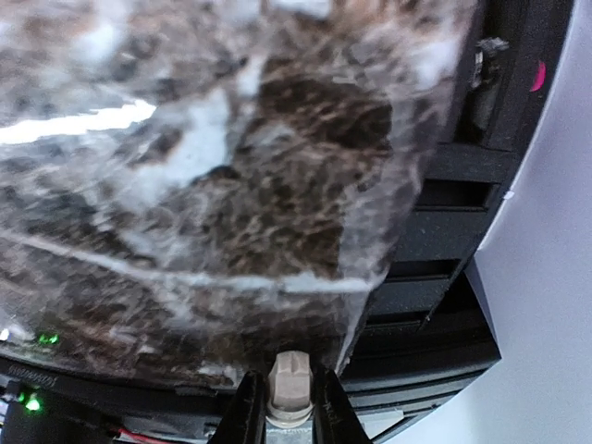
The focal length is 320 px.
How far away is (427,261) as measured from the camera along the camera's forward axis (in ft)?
0.31

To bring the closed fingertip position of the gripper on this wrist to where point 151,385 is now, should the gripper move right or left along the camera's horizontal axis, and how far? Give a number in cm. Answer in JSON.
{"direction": "left", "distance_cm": 5.6}

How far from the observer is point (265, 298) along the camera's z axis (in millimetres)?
67

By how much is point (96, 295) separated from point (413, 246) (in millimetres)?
83

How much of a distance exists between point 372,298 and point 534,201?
0.08 metres

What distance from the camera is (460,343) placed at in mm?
119

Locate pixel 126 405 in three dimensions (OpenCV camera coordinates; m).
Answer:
(-0.069, 0.079, 0.109)

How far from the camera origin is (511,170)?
0.214 feet

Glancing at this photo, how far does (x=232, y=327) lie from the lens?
0.247ft

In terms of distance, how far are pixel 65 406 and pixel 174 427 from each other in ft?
0.19

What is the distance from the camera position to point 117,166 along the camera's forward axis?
0.04 meters

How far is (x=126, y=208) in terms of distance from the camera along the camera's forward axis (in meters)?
0.05

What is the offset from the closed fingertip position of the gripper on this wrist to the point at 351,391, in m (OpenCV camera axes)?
(0.027, 0.020, 0.027)

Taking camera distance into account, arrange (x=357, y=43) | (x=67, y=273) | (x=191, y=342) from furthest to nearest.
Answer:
1. (x=191, y=342)
2. (x=67, y=273)
3. (x=357, y=43)

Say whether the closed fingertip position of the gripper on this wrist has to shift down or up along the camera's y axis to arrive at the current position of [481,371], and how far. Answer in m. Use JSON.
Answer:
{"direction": "down", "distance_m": 0.021}

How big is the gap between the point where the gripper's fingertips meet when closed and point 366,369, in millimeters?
37

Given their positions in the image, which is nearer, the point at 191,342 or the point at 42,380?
the point at 191,342

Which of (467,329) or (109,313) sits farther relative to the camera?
(467,329)

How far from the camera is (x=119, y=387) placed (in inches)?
4.40

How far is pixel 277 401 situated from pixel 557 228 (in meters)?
0.11

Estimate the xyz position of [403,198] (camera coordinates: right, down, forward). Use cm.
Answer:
(1.9, -0.4, 5.0)

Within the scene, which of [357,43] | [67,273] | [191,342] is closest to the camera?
[357,43]

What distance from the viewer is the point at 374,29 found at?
0.105 ft

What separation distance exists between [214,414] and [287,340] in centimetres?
6.8

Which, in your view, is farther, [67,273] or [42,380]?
[42,380]

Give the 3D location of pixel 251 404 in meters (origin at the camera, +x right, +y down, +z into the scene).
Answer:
(-0.009, 0.046, 0.070)

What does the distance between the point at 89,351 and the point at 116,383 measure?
0.114ft
